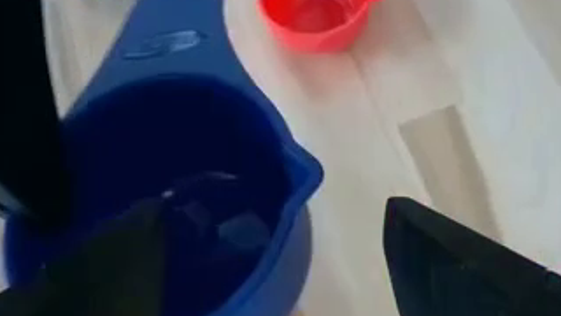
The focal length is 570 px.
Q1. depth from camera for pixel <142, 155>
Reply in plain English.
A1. Around 0.166 meters.

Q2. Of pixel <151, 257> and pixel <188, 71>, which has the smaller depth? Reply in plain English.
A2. Pixel <151, 257>, it seems.

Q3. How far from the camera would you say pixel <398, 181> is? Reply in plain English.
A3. 0.296 meters, roughly.

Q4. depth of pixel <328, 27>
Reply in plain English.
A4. Maybe 0.317 meters.

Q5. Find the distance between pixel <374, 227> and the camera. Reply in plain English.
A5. Approximately 0.292 meters.

